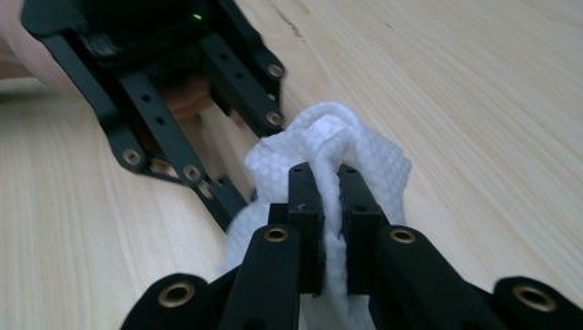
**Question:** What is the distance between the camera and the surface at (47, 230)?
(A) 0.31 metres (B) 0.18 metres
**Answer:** (B)

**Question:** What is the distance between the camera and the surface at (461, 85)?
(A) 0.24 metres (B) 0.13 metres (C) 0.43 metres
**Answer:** (A)

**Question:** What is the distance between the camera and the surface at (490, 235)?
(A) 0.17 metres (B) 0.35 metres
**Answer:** (A)

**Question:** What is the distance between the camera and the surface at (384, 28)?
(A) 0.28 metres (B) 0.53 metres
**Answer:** (A)

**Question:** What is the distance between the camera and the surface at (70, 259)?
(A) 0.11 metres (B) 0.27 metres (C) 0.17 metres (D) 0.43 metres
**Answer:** (C)

